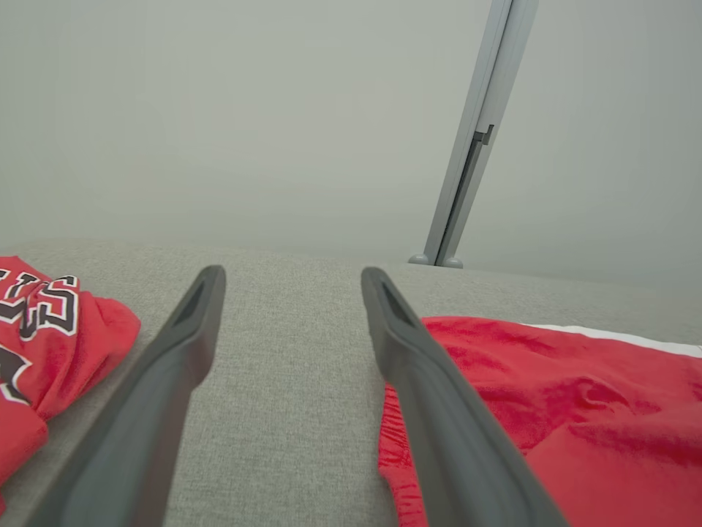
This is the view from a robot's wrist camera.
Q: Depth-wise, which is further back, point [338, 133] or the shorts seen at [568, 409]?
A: Point [338, 133].
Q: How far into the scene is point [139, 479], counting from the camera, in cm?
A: Approximately 5.4cm.
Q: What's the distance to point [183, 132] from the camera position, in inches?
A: Depth: 23.2in.
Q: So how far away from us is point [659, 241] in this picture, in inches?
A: Point [659, 241] sits about 30.1in away.
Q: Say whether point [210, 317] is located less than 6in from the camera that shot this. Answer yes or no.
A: yes
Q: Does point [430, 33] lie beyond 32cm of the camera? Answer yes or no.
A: yes
